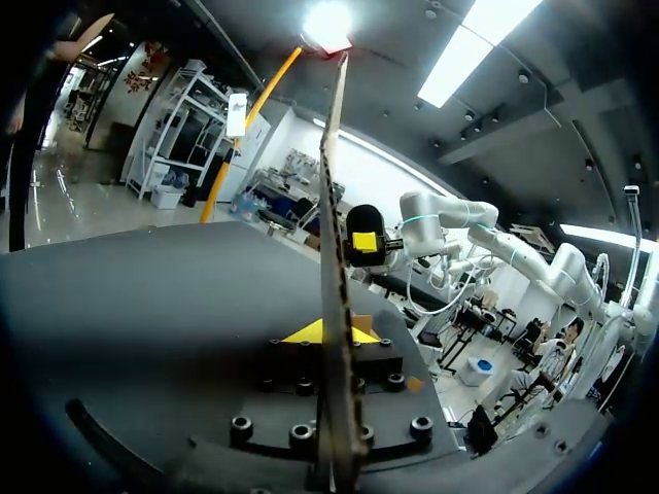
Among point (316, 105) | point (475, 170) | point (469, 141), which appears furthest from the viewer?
point (316, 105)

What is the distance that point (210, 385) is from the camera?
0.159 meters

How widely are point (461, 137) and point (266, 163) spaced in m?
4.158

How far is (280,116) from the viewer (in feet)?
14.001

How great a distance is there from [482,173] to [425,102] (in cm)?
222.5

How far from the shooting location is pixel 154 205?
207.4cm

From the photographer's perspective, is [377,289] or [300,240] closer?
[377,289]

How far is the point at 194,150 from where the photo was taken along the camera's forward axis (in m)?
2.673

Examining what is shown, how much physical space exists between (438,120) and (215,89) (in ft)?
12.164

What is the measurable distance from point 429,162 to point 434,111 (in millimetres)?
1567

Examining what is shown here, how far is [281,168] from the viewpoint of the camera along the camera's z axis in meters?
4.880

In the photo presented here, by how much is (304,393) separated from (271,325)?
0.914 feet

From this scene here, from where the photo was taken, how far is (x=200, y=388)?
148mm

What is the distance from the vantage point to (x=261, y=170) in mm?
4501

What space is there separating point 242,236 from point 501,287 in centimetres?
624.0

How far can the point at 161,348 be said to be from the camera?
6.23 inches

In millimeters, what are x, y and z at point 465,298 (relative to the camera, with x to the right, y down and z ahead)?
(1234, 526, 1670)

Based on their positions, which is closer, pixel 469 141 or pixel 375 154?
pixel 469 141

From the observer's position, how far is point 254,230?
2.498ft

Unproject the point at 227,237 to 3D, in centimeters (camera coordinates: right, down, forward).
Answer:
(-28.9, -1.2, 55.6)

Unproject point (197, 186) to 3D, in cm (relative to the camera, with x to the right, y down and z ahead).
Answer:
(-208.2, -85.4, 284.8)

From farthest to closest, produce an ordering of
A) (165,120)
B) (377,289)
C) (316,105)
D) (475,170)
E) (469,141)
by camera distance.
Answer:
(316,105) → (475,170) → (469,141) → (165,120) → (377,289)

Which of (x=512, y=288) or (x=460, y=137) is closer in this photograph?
(x=460, y=137)
